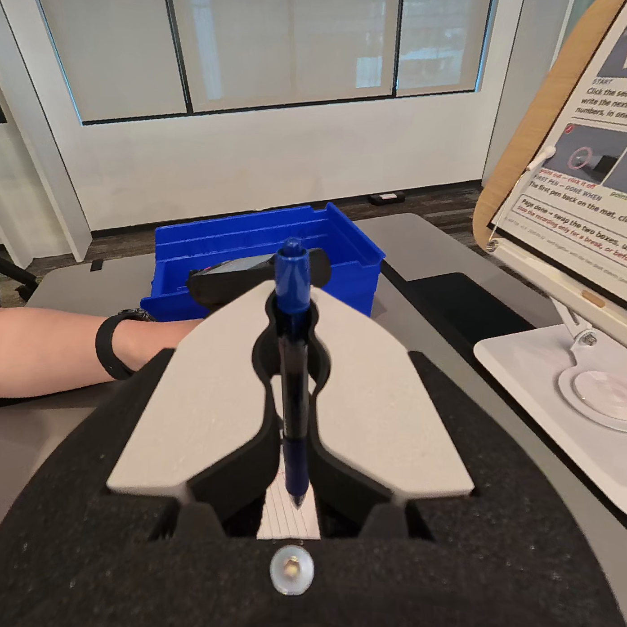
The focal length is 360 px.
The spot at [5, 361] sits 0.35m from the camera.
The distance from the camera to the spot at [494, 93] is 3.05m.
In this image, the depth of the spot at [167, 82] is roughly 2.39m.
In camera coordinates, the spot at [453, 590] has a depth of 0.05m.
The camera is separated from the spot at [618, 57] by 0.30m.
